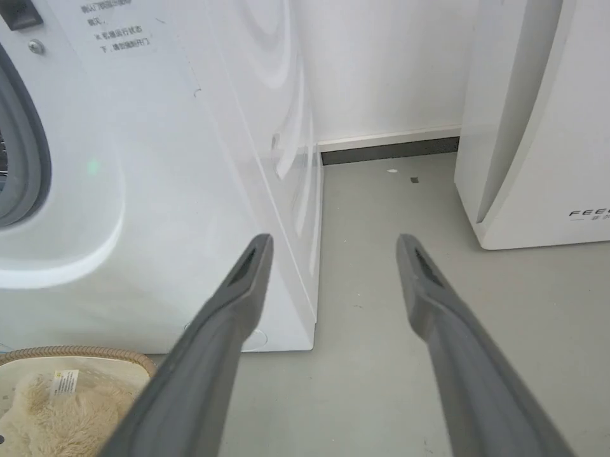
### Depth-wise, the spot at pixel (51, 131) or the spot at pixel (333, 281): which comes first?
Going with the spot at pixel (51, 131).

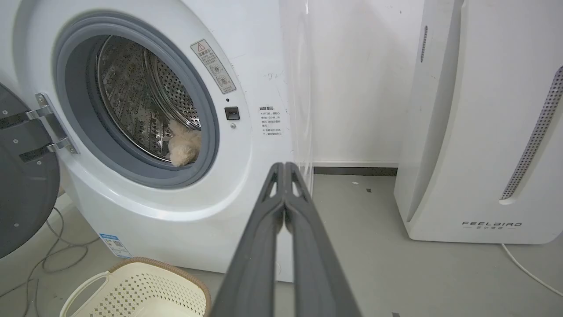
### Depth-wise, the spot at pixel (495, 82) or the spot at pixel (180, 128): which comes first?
Going with the spot at pixel (495, 82).

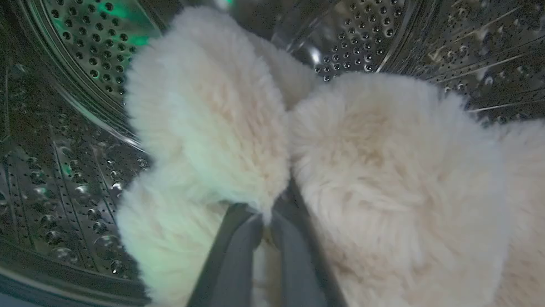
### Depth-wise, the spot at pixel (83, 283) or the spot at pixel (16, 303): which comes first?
Going with the spot at pixel (16, 303).

